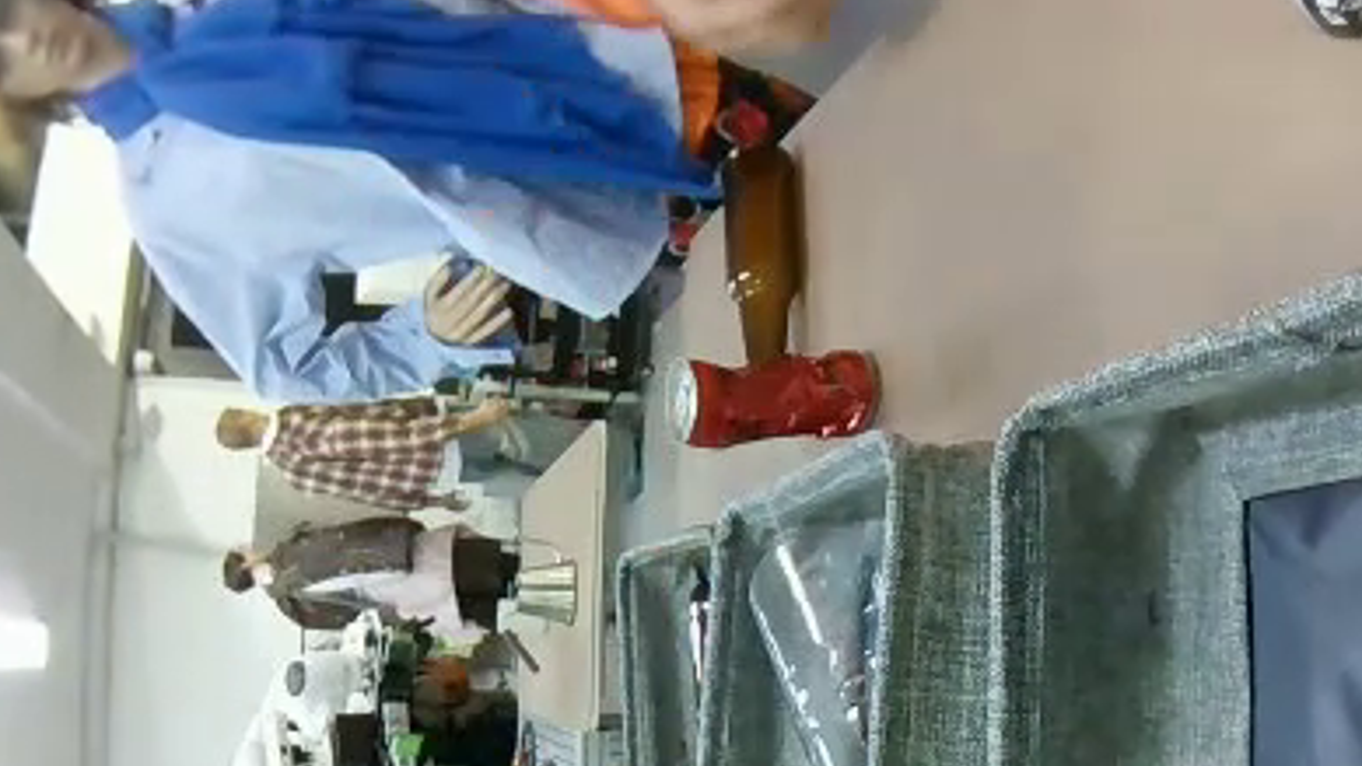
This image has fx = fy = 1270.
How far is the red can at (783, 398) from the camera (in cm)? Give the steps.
True size ≈ 12.5 cm
Edges: (670, 406), (876, 392)
Size in pixels = √((876 − 670)² + (406 − 392)²) = 206 px
Distance = focal length × true size ÷ size in pixels = 1270 × 12.5 ÷ 206 = 77.1 cm
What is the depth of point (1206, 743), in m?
0.420
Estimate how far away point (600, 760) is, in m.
2.352
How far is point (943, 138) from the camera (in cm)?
68.4
